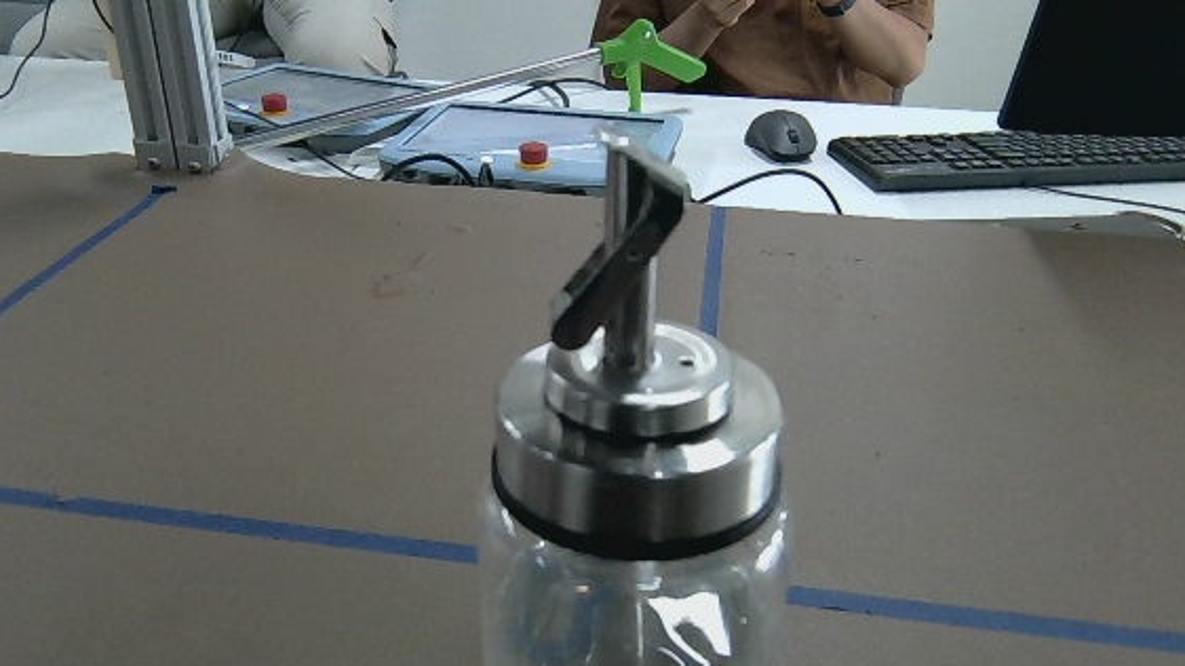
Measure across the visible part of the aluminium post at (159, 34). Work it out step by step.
Physical size ≈ 6.8 cm
Endpoints: (115, 42), (210, 26)
Size in pixels = √((210 − 115)² + (42 − 26)²) = 96 px
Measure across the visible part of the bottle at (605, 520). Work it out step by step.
Physical size ≈ 5.5 cm
Endpoints: (483, 520), (787, 520)
Size in pixels = 787 − 483 = 304 px
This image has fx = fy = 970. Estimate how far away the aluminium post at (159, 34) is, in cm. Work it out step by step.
Distance = focal length × physical size ÷ size in pixels = 970 × 6.8 ÷ 96 = 68.7 cm
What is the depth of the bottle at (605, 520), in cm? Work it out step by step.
Distance = focal length × physical size ÷ size in pixels = 970 × 5.5 ÷ 304 = 17.5 cm
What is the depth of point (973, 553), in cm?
38.9
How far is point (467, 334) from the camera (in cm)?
53.7
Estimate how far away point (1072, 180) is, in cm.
104.8
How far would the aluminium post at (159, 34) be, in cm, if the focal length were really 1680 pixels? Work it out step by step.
Distance = focal length × physical size ÷ size in pixels = 1680 × 6.8 ÷ 96 = 119.0 cm
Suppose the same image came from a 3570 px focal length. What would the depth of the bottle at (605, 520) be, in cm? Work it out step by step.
Distance = focal length × physical size ÷ size in pixels = 3570 × 5.5 ÷ 304 = 64.6 cm
